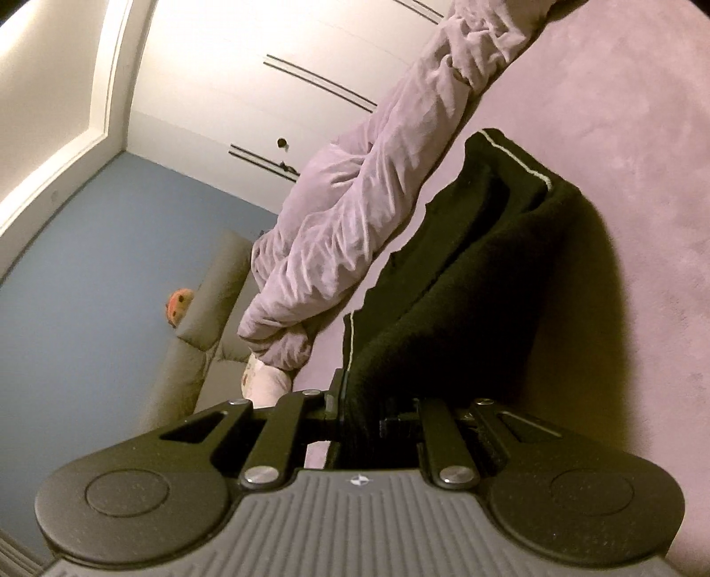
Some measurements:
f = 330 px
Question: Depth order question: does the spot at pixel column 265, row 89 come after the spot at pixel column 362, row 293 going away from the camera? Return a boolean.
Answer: True

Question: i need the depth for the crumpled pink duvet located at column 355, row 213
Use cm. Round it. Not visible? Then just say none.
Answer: 81

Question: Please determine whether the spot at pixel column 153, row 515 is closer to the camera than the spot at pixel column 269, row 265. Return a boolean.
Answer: True

